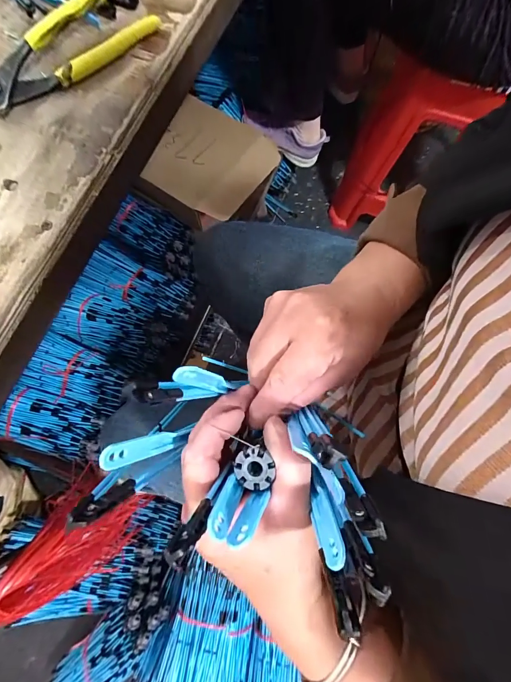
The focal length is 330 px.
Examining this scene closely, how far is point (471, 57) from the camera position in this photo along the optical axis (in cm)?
56.9

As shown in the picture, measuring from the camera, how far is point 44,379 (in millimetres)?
720

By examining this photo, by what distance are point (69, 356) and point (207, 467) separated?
67.3cm

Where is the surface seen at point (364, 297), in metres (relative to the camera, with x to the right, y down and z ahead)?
(0.068, -0.027, 0.211)

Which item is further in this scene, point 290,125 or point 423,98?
point 290,125

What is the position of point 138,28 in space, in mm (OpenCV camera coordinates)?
(-105, -279, 292)

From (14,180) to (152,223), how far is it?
62.8cm

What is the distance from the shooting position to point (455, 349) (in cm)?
16.5

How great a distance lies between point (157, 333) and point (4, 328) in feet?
1.75

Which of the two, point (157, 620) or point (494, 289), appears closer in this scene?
point (494, 289)

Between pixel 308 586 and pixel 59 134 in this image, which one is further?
pixel 59 134

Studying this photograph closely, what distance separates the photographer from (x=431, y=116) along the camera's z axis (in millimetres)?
756

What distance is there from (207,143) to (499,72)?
0.59m

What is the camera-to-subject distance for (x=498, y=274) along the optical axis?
159 mm

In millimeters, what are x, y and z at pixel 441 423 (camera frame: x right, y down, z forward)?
(87, 39, 159)

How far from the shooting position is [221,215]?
784 millimetres

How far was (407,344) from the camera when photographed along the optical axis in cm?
24.7

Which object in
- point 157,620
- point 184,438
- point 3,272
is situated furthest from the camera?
point 157,620

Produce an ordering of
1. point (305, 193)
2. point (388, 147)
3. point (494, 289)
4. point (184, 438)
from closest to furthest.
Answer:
point (494, 289) → point (184, 438) → point (388, 147) → point (305, 193)

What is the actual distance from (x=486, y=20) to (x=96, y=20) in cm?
58.9

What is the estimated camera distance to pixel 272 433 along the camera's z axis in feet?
0.59

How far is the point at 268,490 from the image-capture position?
17.4 centimetres

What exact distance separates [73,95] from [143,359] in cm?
62.5
